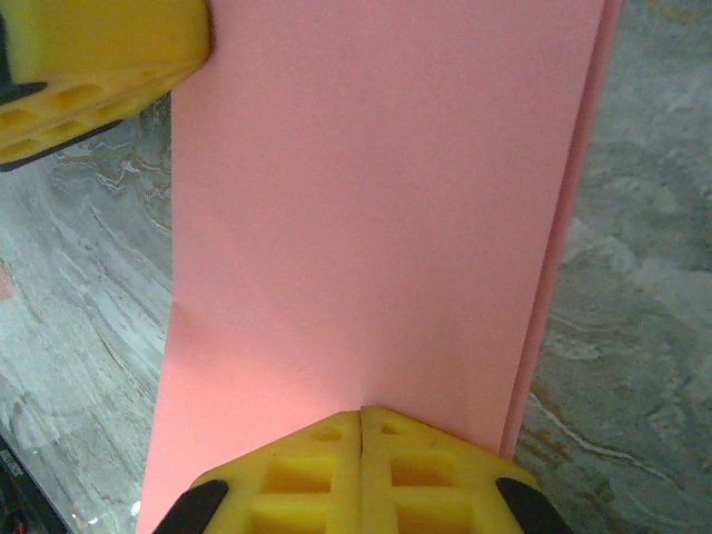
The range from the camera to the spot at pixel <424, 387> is 8.3 cm.
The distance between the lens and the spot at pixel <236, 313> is 11.4 cm.
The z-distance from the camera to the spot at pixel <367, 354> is 8.9 cm.
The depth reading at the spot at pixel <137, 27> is 8.2 cm.
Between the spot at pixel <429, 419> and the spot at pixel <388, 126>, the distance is 5.5 cm.
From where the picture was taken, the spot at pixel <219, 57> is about 9.7 cm away.
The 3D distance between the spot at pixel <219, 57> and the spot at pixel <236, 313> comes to 6.2 cm.
